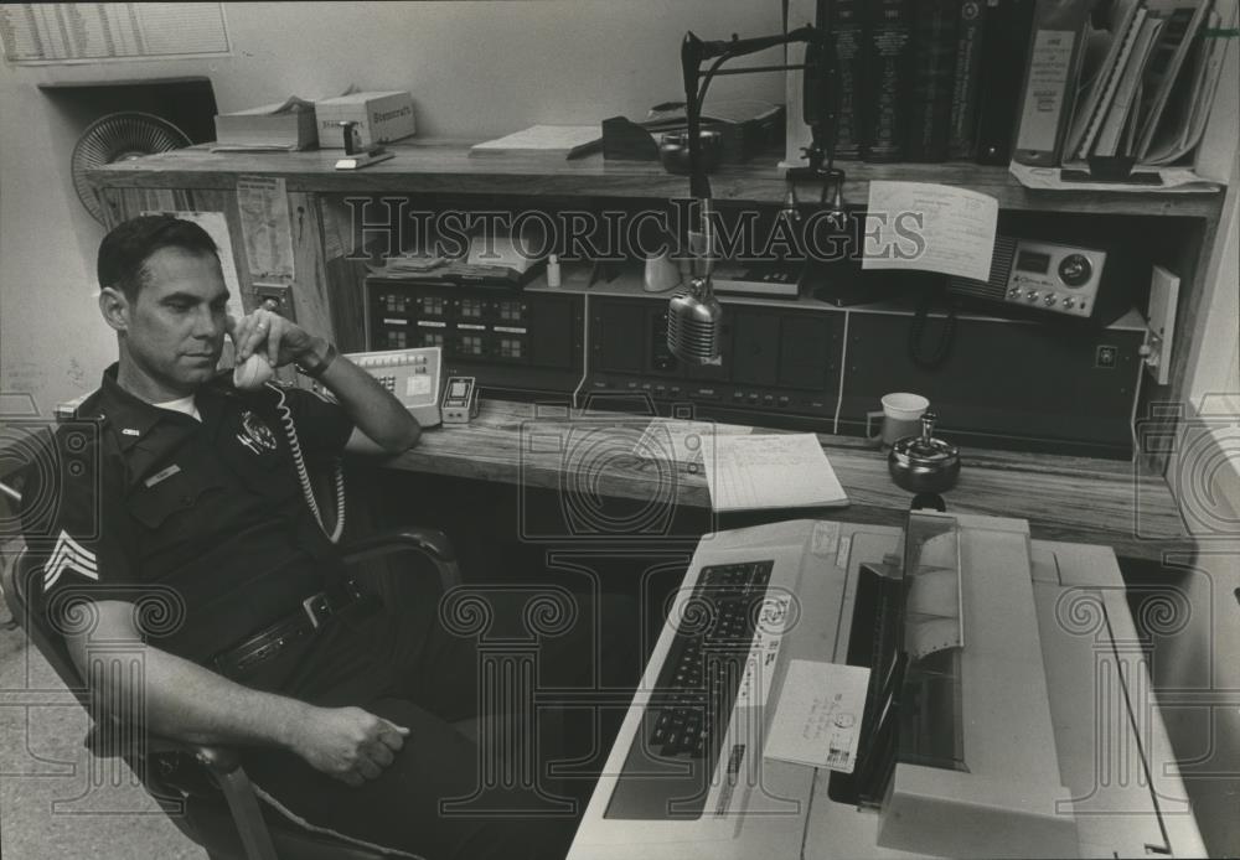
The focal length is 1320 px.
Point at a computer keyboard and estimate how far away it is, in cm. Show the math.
Position in the image: (693, 695)
Opposite edges: (646, 817), (748, 561)
Size in the image = √((748 - 646)² + (817 - 561)²) = 276 px
Actual size ≈ 32.8 cm
Depth = focal length · actual size / size in the image = 1320 · 32.8 / 276 = 156.9 cm
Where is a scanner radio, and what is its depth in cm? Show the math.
Position in the image: (1048, 280)
Opposite edges: (952, 278), (1121, 291)
Size in the image = √((1121 - 952)² + (291 - 278)²) = 169 px
Actual size ≈ 25.1 cm
Depth = focal length · actual size / size in the image = 1320 · 25.1 / 169 = 196.0 cm
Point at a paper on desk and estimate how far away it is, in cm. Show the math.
Position in the image: (769, 472)
Opposite edges: (704, 466), (838, 480)
Size in the image = √((838 - 704)² + (480 - 466)²) = 135 px
Actual size ≈ 20.4 cm
Depth = focal length · actual size / size in the image = 1320 · 20.4 / 135 = 199.5 cm
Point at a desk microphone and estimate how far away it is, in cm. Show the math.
Position in the image: (697, 300)
Opposite edges: (692, 363), (706, 198)
Size in the image = √((706 - 692)² + (363 - 198)²) = 166 px
Actual size ≈ 21.2 cm
Depth = focal length · actual size / size in the image = 1320 · 21.2 / 166 = 168.6 cm
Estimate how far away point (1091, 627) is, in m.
1.567
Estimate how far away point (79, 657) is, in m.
1.669
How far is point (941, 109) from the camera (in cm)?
194.6
